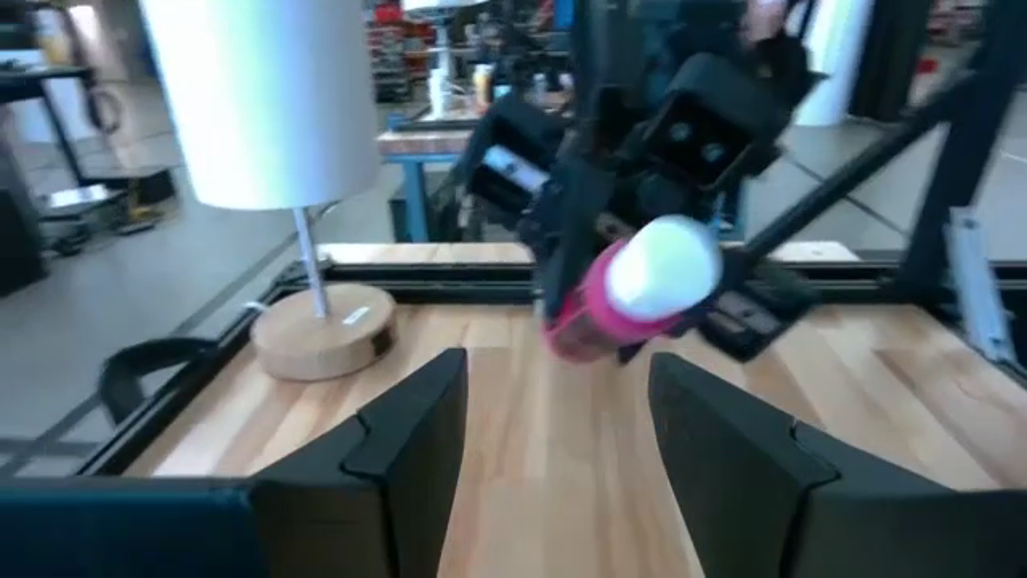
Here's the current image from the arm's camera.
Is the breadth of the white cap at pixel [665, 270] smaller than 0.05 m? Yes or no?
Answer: Yes.
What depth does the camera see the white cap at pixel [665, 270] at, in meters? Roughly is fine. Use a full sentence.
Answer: From the lens, the white cap at pixel [665, 270] is about 0.15 m away.
